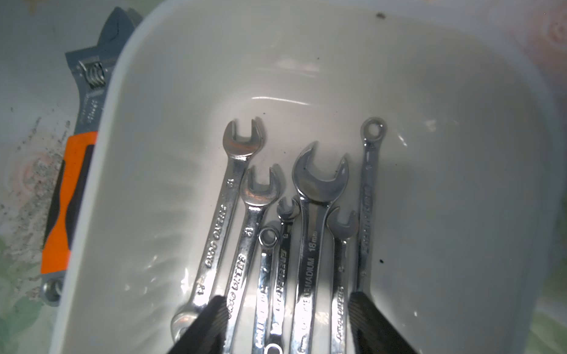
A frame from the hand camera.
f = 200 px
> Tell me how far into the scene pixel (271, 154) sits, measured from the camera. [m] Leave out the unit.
0.138
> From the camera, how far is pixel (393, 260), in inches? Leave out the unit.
5.1
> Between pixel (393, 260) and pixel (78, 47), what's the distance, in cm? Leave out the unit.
27.5
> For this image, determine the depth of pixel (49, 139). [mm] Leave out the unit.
161
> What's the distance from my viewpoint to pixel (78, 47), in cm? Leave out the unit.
16.2
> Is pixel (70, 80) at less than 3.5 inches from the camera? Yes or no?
no
